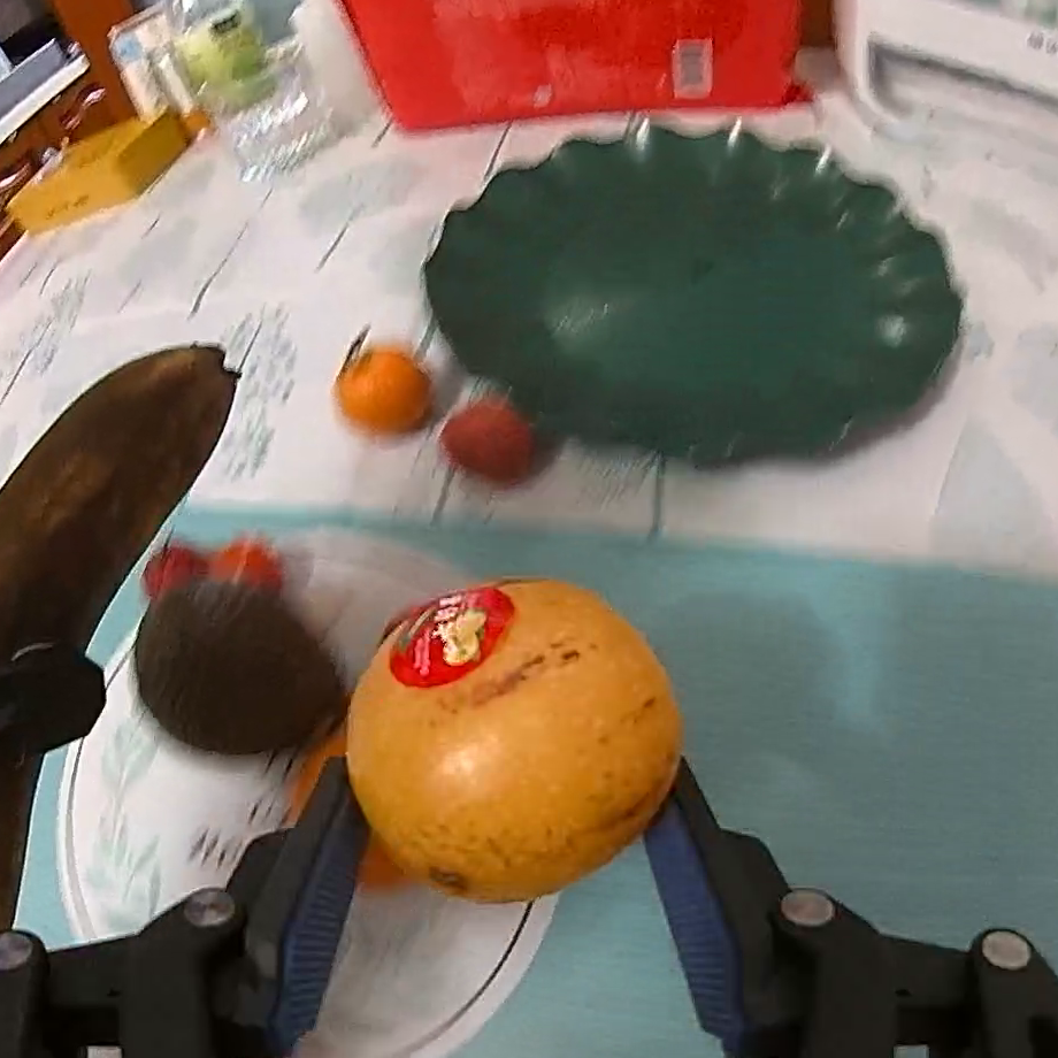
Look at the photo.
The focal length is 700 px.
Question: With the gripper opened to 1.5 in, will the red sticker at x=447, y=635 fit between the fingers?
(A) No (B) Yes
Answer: B

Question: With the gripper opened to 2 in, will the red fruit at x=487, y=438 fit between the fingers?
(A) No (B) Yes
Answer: B

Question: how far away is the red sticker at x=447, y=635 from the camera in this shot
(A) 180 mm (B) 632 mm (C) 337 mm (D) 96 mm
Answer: D

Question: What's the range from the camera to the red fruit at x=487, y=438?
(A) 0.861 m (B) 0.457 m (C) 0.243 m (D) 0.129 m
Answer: C

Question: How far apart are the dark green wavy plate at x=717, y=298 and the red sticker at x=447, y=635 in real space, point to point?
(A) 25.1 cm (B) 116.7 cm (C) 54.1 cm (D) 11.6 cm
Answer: A

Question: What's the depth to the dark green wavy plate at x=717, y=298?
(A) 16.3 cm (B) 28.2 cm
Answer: B

